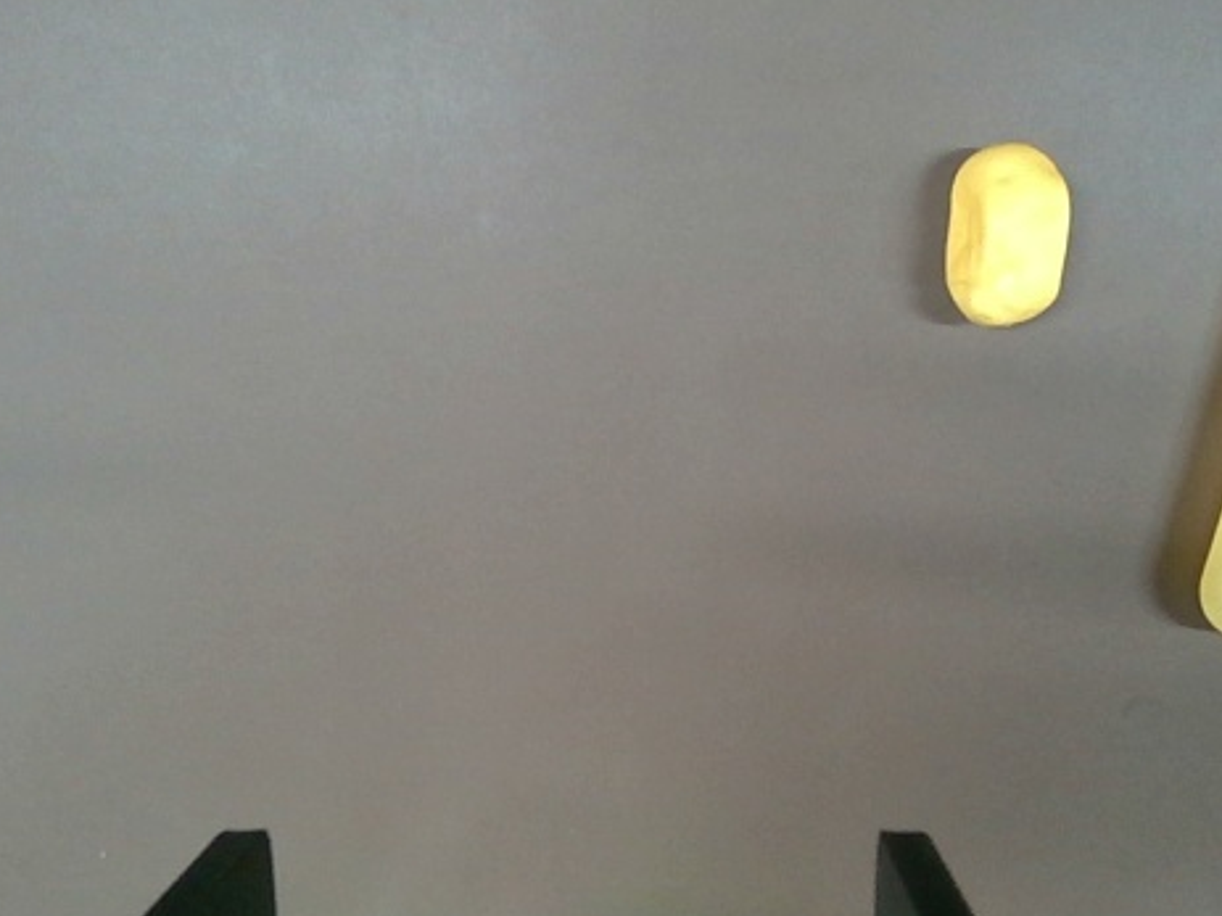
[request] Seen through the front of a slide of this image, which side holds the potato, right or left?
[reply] right
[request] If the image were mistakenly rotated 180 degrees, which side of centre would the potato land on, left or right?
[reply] left
